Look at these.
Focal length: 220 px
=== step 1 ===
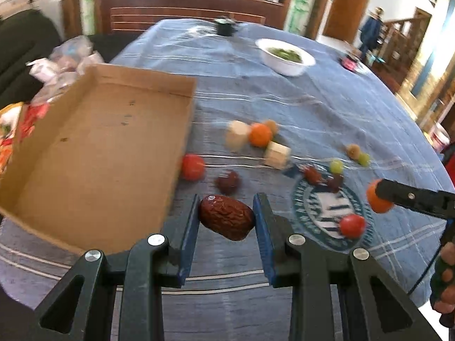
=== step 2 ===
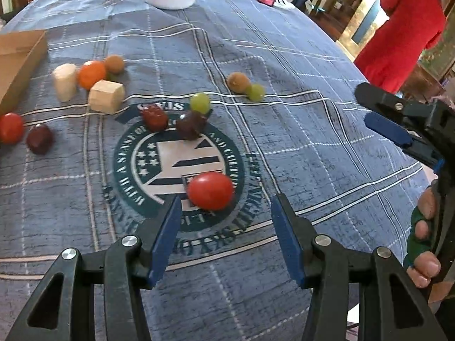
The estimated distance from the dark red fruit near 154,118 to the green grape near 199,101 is 0.05 metres.
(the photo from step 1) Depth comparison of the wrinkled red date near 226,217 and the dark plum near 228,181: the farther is the dark plum.
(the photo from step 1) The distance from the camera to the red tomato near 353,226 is 0.21 metres.
